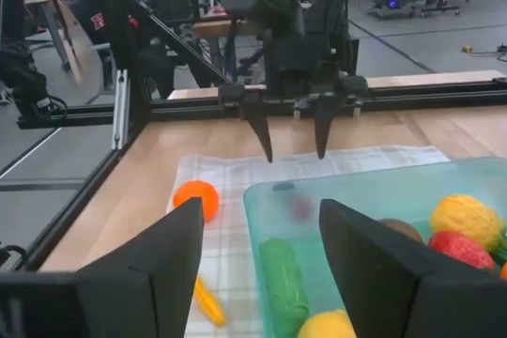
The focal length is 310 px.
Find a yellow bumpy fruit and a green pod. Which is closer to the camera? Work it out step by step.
Yellow bumpy fruit: at (461, 215), depth ≈ 26.4 cm
Green pod: at (287, 299), depth ≈ 23.1 cm
Depths: 23.1 < 26.4
Answer: green pod
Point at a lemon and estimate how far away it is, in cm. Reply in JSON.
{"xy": [328, 324], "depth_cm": 19.9}
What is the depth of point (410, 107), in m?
0.548
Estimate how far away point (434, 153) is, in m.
0.423
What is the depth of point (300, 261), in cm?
29.2
